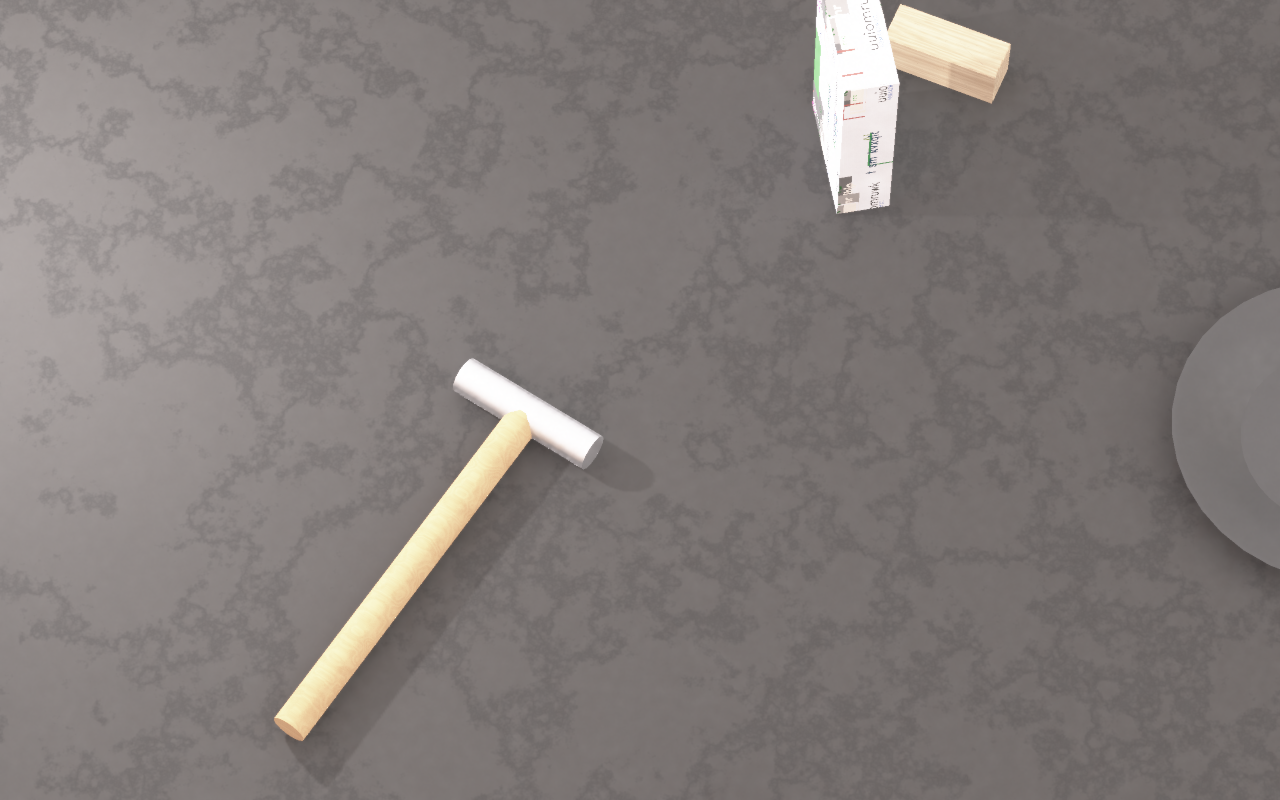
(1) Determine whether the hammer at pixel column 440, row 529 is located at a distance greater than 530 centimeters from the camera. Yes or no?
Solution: no
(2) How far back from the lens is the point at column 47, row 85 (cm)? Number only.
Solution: 312
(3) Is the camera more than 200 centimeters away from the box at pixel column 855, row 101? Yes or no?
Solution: yes
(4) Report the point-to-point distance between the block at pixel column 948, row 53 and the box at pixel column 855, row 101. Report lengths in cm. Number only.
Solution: 18
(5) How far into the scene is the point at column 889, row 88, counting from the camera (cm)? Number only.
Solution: 292
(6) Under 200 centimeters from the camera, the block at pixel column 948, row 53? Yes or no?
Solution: no
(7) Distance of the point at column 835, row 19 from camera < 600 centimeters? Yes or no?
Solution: yes
